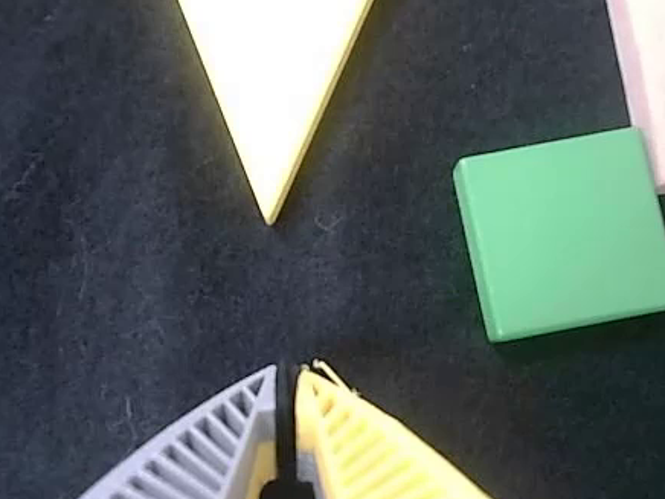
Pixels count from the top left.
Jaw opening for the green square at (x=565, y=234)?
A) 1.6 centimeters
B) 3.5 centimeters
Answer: B
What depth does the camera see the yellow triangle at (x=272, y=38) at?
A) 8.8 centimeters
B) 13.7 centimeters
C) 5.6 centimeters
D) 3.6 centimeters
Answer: B
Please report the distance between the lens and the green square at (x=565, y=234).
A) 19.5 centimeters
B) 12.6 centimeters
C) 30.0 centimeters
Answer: B
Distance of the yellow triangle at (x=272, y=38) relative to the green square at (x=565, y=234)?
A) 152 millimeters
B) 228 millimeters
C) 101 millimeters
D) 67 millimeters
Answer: D
